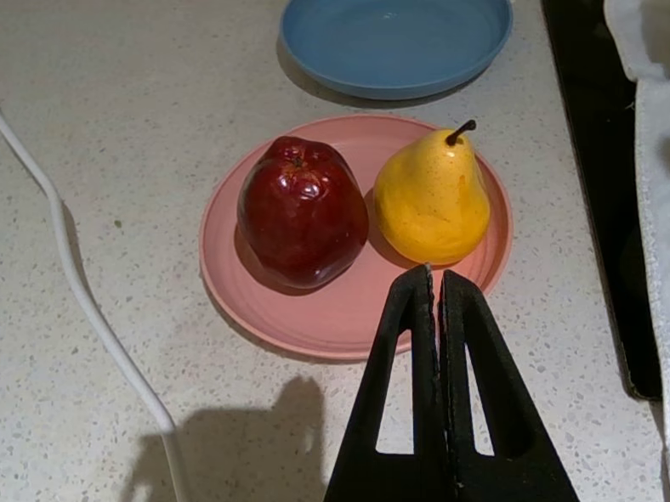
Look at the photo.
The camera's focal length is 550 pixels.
Set the gripper width for the red apple: how wide is it? No need to be exact.

3 inches

Find the distance between the red apple and the camera. No need to be exact.

11 inches

how far is the yellow pear from the pink plate in real life
No need to be exact.

3 inches

what depth is the yellow pear at
No need to be exact.

12 inches

